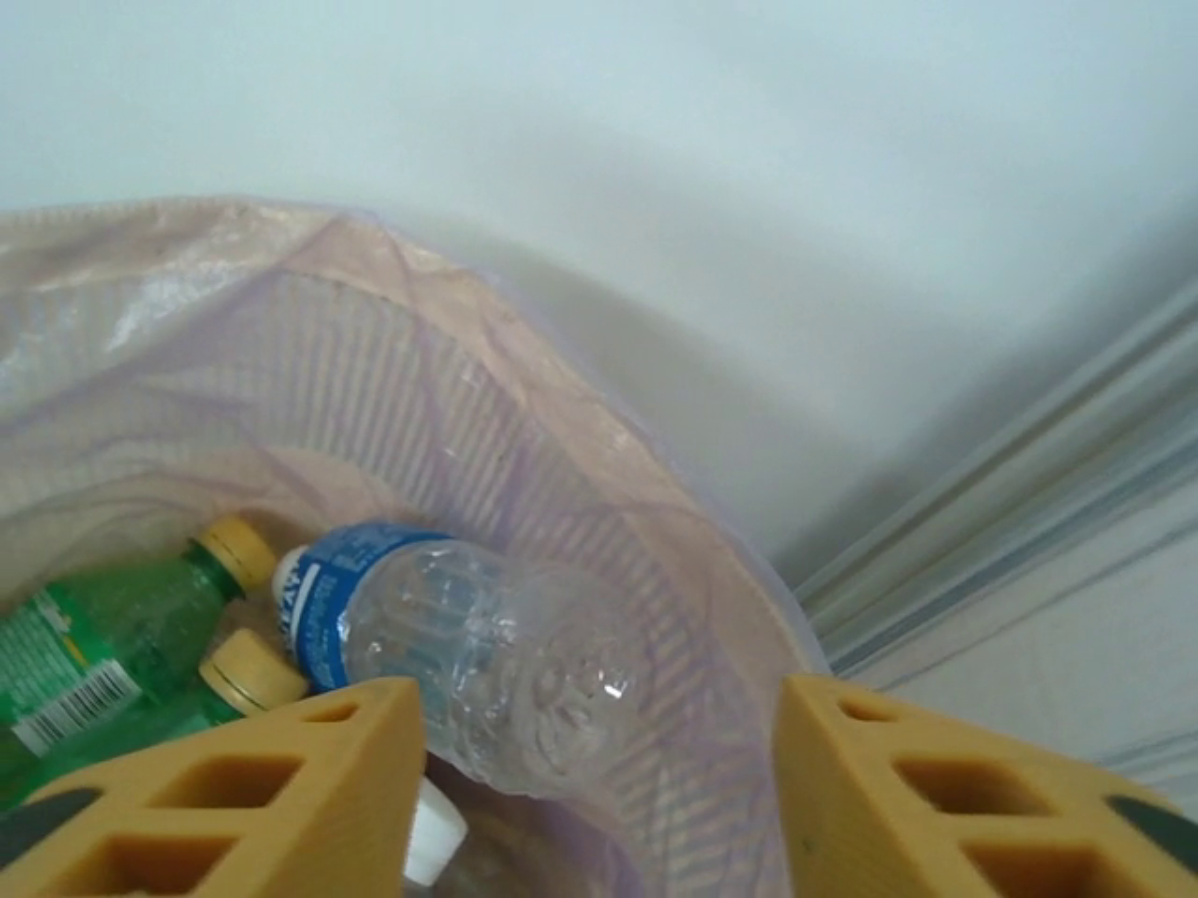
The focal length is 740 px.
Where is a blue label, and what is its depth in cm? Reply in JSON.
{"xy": [330, 569], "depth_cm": 23.9}
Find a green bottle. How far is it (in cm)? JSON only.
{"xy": [109, 637], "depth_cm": 24.3}
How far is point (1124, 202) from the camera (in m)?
0.324
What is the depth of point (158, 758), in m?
0.069
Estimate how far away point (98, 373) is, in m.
0.201
